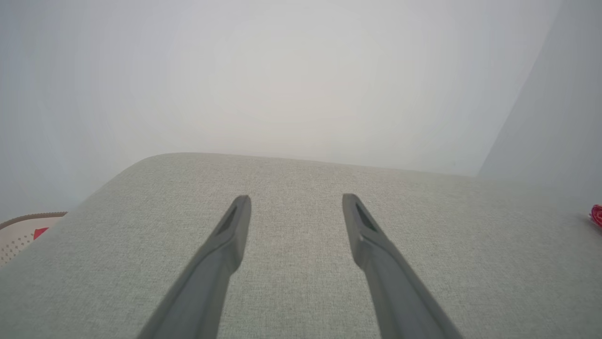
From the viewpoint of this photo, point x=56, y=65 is 23 inches away.
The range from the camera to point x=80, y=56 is 22 inches.
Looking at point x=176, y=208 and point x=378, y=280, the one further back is point x=176, y=208.
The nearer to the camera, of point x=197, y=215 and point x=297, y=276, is point x=297, y=276.
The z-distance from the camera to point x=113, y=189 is 14 inches.
